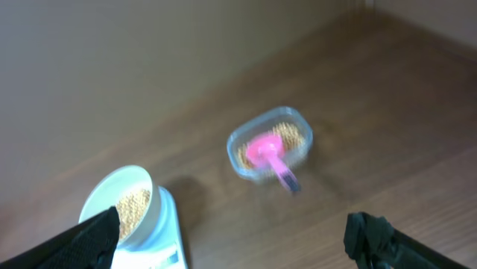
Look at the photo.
Q1. Looking at the image, how far left or right of the fingertips is the scoop at pixel (264, 148)?
A1. Right by 5.3 centimeters.

Q2. How far should the end effector advance along its axis to be level with the scoop at pixel (264, 148)?
A2. 33.7 centimeters.

Q3. how much further forward from the fingertips to the tub at pixel (298, 123)
A3. 37.4 centimeters.

Q4. Lateral shift needed to align the end effector with the tub at pixel (298, 123)?
A4. Right by 12.1 centimeters.

